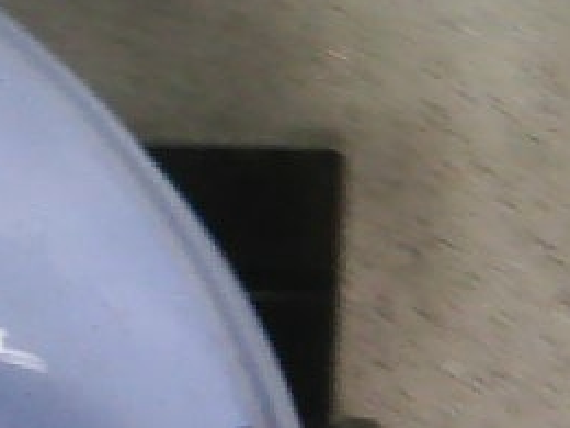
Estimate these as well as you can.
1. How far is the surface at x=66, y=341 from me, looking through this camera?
15.6 centimetres
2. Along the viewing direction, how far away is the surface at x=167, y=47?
39.7 centimetres
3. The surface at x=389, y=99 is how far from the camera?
37.2 centimetres
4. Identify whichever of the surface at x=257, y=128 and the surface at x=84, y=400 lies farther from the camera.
the surface at x=257, y=128
